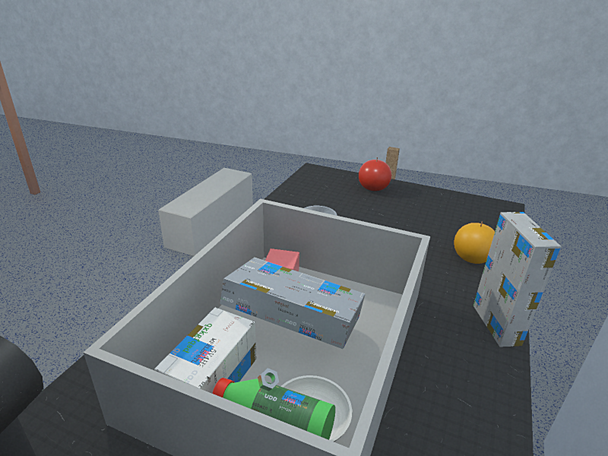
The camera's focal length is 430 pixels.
spatial distance pixel column 185, row 279 to the box at column 213, row 351:
11 cm.
depth at the nut at column 273, row 377:
47 cm.
the box at column 213, row 351 depth:
52 cm.
more distant of pixel column 277, row 204 / pixel column 185, row 279:
Pixel column 277, row 204.
nearest pick (pixel column 18, row 229, pixel column 387, row 349):
Pixel column 387, row 349.
measured depth of pixel column 473, row 349:
64 cm.
distance between pixel column 483, row 281 and the nut at column 273, row 377:
39 cm.
